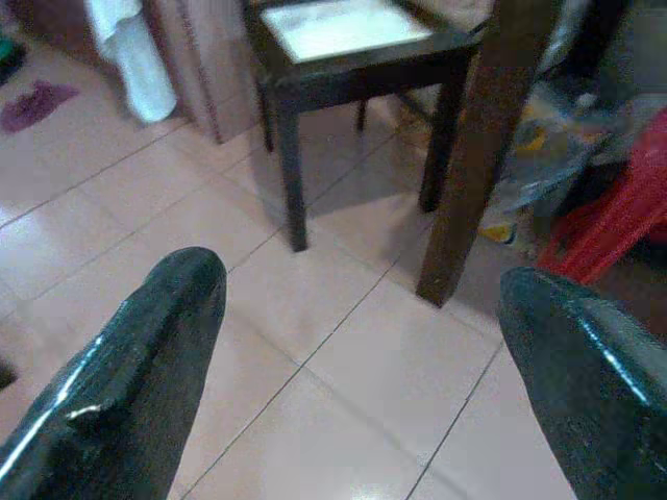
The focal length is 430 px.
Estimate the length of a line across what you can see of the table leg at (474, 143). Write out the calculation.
Real size ≈ 6.8 cm
Endpoints: (456, 136), (503, 154)
Size in the image = √((503 − 456)² + (154 − 136)²) = 50 px
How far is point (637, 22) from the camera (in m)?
0.907
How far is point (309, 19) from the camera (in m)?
0.813
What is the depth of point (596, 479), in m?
0.068
